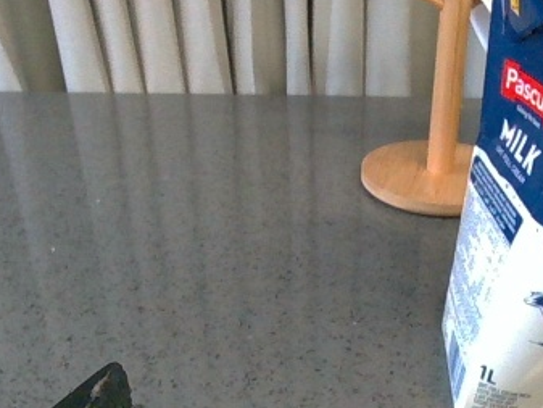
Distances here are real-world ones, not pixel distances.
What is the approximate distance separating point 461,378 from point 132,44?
1.863 feet

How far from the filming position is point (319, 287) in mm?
393

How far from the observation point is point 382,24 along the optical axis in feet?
2.27

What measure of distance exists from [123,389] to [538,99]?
0.19 metres

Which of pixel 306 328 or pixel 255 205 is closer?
pixel 306 328

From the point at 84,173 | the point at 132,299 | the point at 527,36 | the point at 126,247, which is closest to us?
the point at 527,36

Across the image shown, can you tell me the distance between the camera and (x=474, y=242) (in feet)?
0.95

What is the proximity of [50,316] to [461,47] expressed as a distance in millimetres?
328

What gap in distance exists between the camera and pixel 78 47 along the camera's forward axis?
740 mm

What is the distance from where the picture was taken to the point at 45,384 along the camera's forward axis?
0.33 m

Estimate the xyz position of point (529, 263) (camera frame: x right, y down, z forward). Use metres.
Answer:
(0.098, 0.023, 0.236)

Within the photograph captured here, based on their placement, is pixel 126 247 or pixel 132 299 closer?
pixel 132 299

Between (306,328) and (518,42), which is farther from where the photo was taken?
(306,328)

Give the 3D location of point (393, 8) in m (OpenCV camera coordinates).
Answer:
(0.130, -0.206, 0.680)

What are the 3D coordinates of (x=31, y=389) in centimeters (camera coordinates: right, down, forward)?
(-11.7, 9.1, 32.2)

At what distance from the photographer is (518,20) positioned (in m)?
0.23

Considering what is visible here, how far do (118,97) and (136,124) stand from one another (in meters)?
0.10

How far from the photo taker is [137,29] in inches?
28.67

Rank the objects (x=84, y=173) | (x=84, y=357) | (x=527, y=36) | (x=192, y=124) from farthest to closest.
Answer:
(x=192, y=124), (x=84, y=173), (x=84, y=357), (x=527, y=36)

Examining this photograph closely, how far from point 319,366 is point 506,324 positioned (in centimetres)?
10.9

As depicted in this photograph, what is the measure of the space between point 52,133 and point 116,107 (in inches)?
3.59

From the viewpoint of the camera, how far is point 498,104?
263 mm

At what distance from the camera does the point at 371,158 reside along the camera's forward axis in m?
0.54
